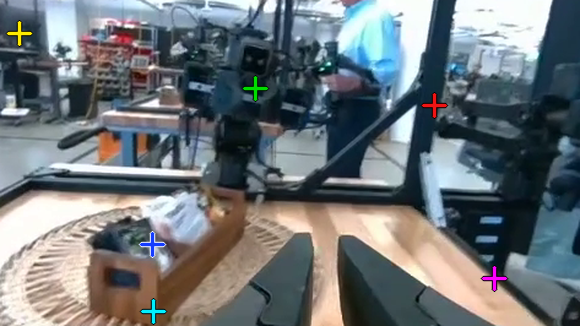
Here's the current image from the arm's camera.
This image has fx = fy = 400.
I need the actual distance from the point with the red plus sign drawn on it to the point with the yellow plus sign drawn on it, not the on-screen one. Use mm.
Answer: 5093
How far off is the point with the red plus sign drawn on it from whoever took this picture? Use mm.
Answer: 716
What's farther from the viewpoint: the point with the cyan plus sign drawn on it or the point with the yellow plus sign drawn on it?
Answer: point with the yellow plus sign drawn on it
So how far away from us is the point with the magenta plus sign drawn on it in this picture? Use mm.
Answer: 495
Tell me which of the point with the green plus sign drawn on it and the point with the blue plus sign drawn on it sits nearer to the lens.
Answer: point with the blue plus sign drawn on it
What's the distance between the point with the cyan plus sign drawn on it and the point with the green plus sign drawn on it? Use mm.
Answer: 325
